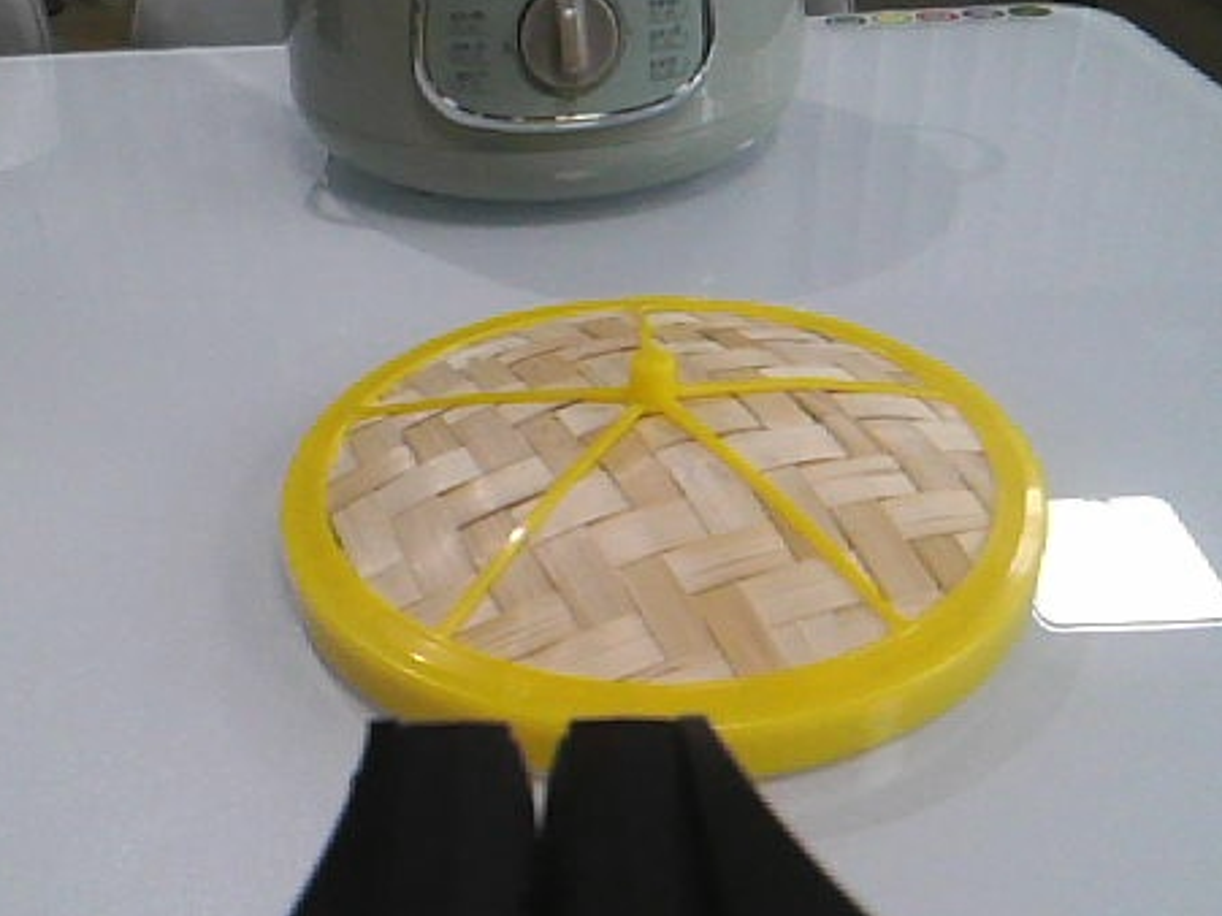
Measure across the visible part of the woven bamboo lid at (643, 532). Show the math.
Actual size: about 20.8 cm
Opposite edges: (284, 516), (1039, 551)
Apparent size = sqrt((1039 - 284)^2 + (551 - 516)^2) = 756 px
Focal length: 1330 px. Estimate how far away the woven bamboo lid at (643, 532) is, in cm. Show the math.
Distance = focal length * actual size / apparent size = 1330 * 20.8 / 756 = 36.6 cm
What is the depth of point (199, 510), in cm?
42.3
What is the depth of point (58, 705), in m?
0.352
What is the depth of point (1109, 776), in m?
0.318
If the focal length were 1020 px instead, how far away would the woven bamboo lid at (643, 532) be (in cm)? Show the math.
Distance = focal length * actual size / apparent size = 1020 * 20.8 / 756 = 28.1 cm
